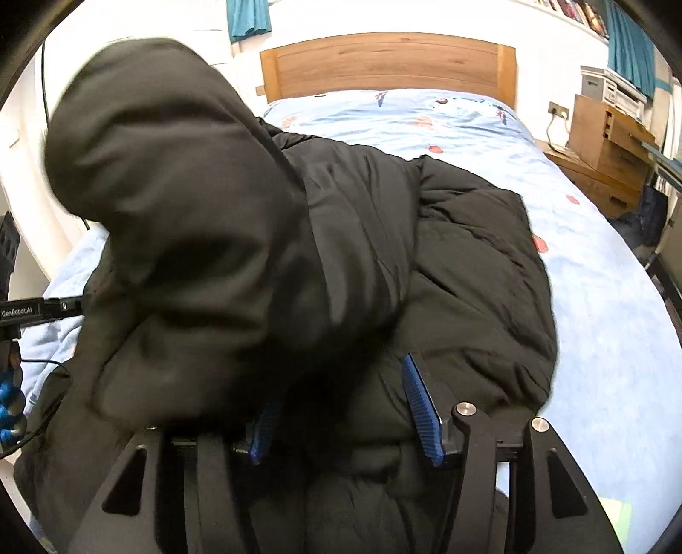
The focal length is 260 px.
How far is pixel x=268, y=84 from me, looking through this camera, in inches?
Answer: That's 49.7 in.
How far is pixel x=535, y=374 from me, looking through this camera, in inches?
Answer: That's 4.3 in.
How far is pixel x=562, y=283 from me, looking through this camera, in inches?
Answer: That's 9.8 in.
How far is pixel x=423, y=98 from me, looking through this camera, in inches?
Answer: That's 35.1 in.
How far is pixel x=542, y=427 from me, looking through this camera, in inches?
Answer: That's 2.2 in.
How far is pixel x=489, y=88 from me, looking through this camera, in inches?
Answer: That's 38.6 in.
